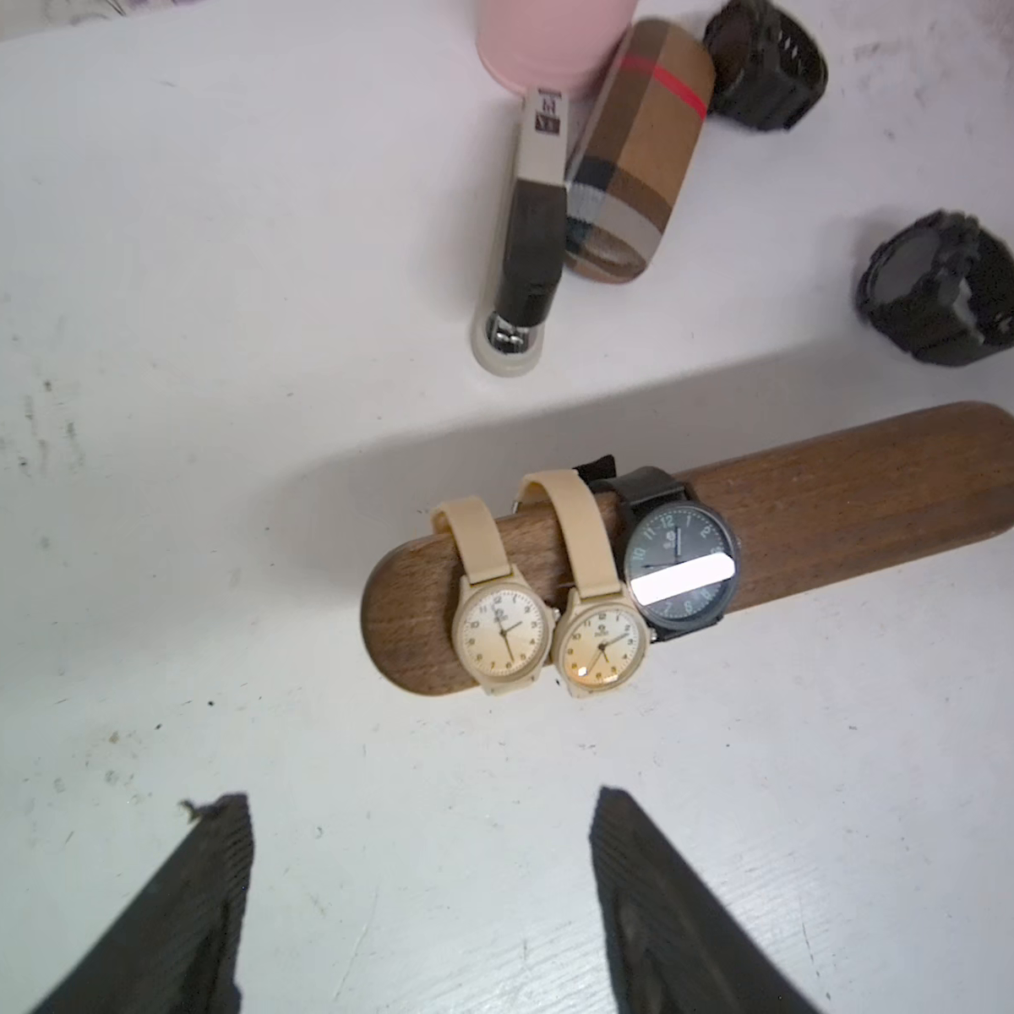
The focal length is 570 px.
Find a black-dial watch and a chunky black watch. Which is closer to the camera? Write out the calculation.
Black-dial watch: at (682, 554), depth ≈ 18.7 cm
Chunky black watch: at (946, 290), depth ≈ 27.7 cm
Comparison: 18.7 < 27.7
Answer: black-dial watch
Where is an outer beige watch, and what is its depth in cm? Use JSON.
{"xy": [501, 618], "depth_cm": 17.9}
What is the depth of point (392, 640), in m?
0.183
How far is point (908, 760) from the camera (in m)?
0.261
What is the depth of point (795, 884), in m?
0.246
